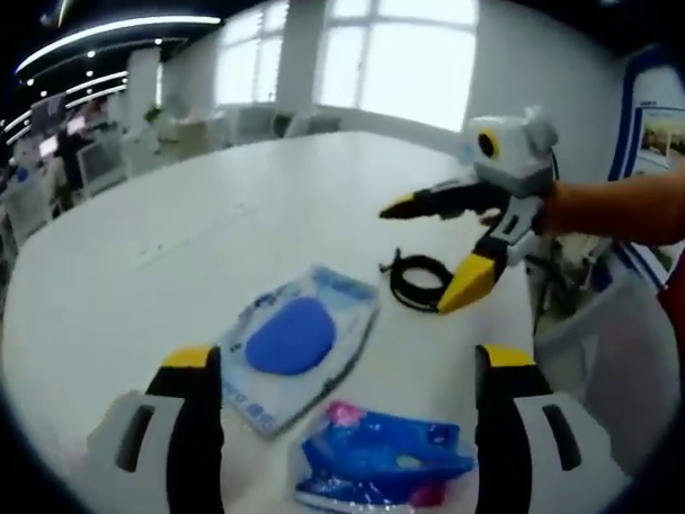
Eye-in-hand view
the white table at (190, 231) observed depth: 38 cm.
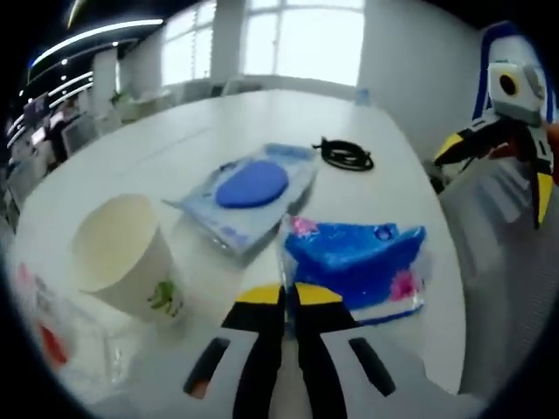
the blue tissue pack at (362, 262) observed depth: 13 cm.
